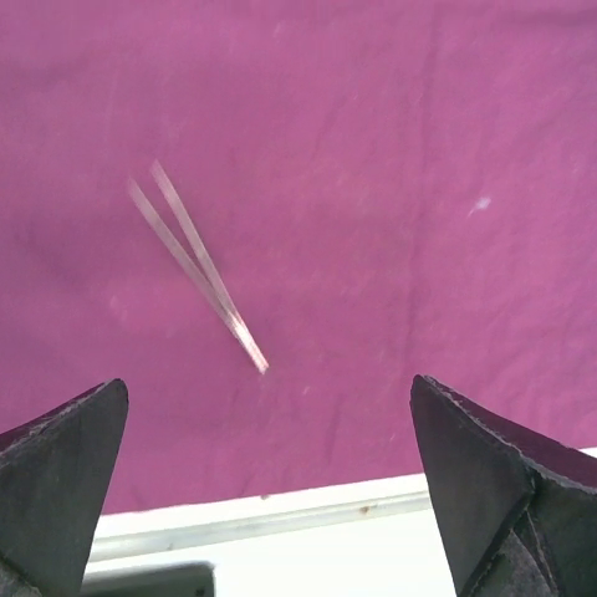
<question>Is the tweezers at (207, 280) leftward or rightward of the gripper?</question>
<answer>left</answer>
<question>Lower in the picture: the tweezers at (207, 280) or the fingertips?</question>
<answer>the fingertips</answer>
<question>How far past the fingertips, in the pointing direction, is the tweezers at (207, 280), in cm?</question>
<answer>~10.9 centimetres</answer>
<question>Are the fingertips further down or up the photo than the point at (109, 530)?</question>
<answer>up</answer>
